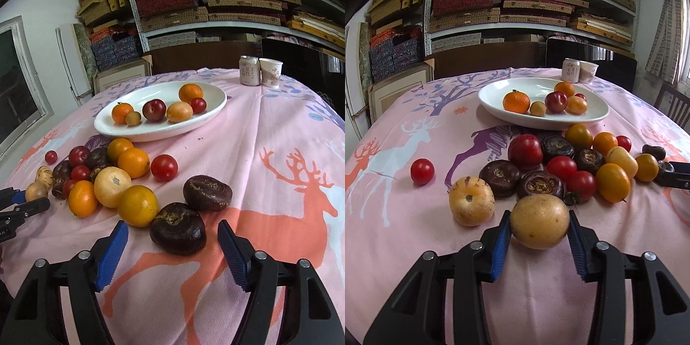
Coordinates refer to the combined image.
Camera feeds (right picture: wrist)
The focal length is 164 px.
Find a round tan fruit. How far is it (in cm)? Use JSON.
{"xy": [540, 225], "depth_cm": 9.4}
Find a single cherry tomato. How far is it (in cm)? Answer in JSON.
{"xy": [422, 171], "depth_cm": 14.5}
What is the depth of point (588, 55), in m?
1.049
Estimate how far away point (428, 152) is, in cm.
19.4
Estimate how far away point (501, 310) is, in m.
0.081
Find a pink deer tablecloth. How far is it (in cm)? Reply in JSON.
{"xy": [408, 239], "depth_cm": 10.5}
